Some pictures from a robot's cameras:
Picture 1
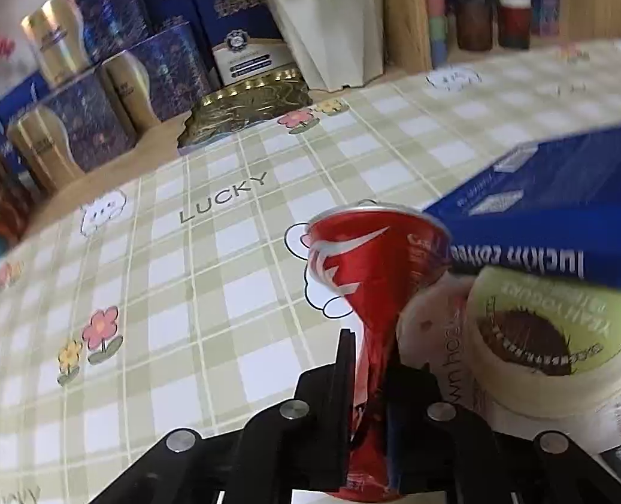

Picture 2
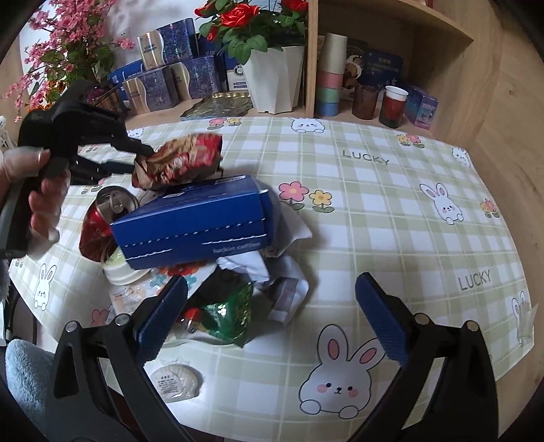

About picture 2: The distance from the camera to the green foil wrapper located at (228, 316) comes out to 5.9 in.
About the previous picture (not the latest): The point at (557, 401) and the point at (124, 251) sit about 13.7 in from each other.
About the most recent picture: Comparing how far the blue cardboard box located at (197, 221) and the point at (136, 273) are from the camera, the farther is the point at (136, 273).
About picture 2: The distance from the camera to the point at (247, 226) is 5.3 in.
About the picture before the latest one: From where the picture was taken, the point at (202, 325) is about 9.4 in away.
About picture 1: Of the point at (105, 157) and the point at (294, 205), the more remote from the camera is the point at (105, 157).
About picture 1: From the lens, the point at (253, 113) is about 20.9 in away.
